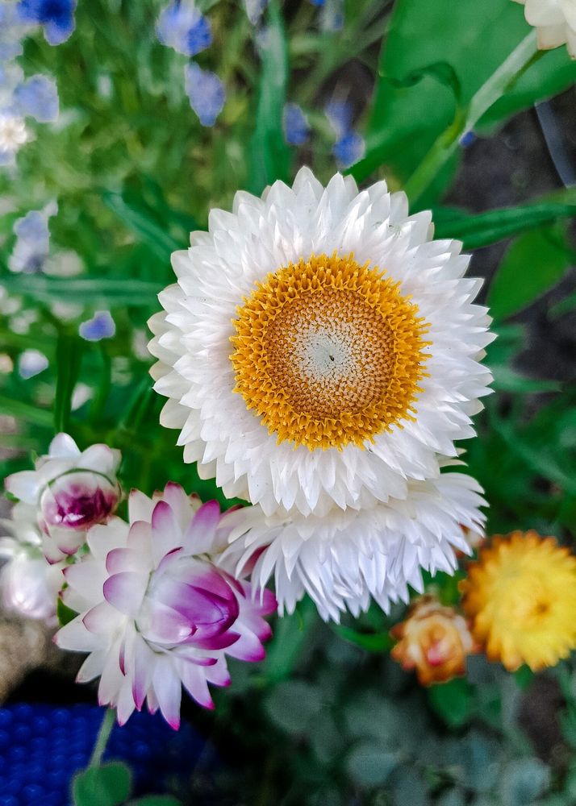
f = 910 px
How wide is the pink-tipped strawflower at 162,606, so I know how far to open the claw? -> Probably around 1.4 inches.
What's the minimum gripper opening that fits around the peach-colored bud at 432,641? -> About 0.7 inches.
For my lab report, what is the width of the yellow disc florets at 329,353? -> 1.3 inches, roughly.
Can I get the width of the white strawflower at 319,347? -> Something like 2.2 inches.
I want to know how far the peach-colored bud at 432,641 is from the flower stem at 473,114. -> Just about 3.8 inches.
